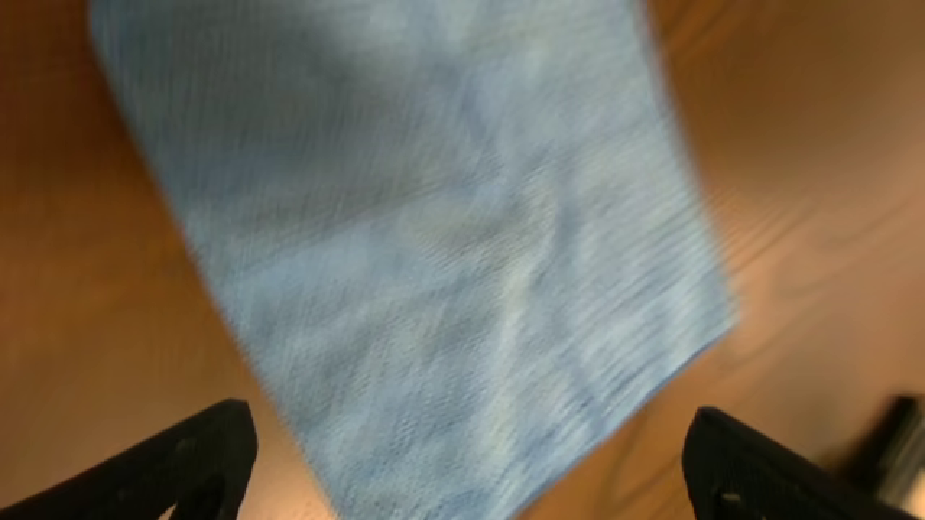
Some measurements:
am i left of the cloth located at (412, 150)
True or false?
false

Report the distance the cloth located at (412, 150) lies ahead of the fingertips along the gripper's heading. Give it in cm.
~16.3 centimeters

